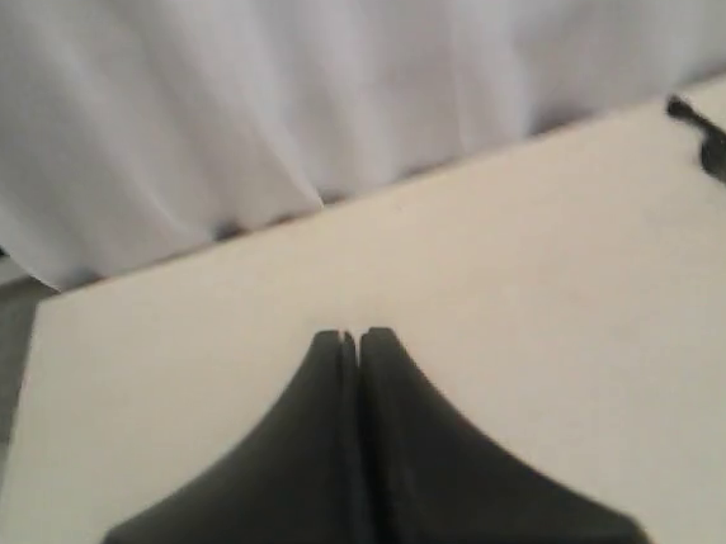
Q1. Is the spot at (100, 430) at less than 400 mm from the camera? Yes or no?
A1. no

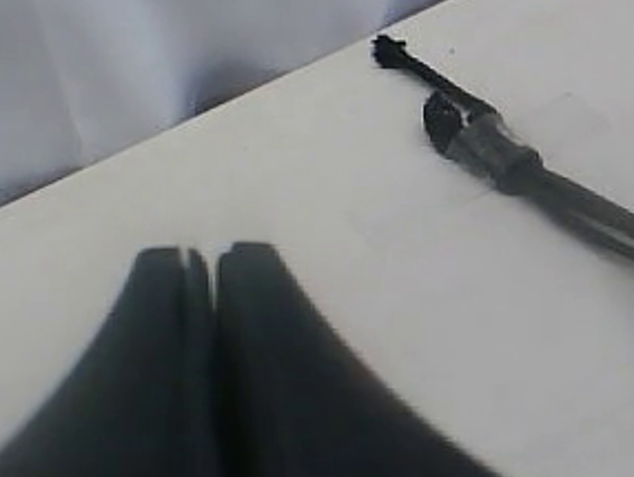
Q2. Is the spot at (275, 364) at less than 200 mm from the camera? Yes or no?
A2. yes

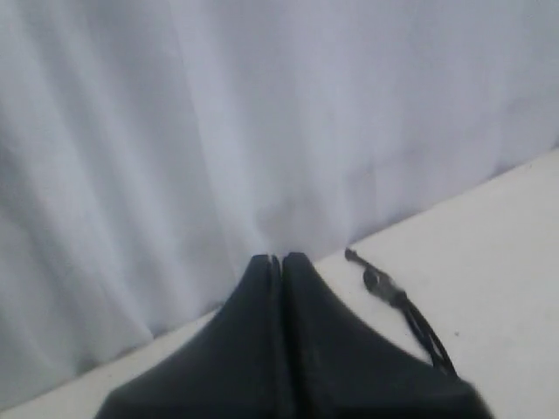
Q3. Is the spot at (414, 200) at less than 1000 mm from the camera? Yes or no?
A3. yes

